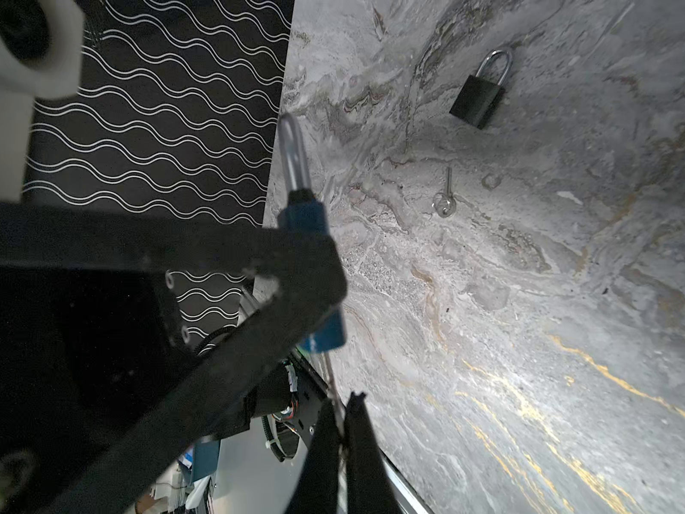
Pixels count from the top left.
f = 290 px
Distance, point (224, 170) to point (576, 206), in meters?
Around 0.595 m, point to point.

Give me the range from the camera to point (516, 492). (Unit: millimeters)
It's roughly 188 mm from the lens.

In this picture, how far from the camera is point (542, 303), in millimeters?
Somewhere near 181 mm.

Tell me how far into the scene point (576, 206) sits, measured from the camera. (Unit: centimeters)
Estimated at 16.9 cm.

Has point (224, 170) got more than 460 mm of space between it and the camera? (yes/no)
yes

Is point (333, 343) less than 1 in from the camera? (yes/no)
no

